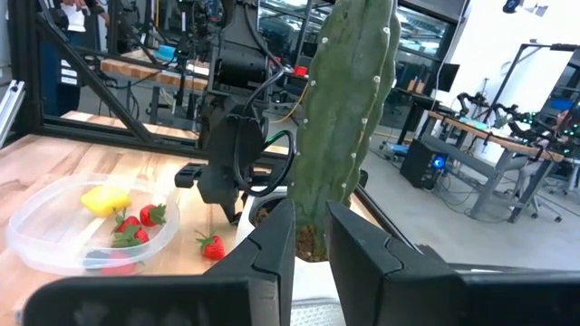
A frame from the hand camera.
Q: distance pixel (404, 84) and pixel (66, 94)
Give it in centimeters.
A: 460 cm.
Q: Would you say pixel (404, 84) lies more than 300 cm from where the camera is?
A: Yep.
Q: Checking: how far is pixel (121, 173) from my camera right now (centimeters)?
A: 55 cm.
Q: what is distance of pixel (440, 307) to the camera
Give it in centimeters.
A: 4 cm.
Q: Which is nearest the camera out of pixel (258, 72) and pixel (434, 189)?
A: Pixel (258, 72).
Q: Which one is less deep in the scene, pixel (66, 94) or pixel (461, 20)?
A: Pixel (66, 94).
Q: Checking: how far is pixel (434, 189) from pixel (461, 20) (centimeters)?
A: 284 cm.
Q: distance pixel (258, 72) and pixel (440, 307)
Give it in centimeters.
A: 37 cm.
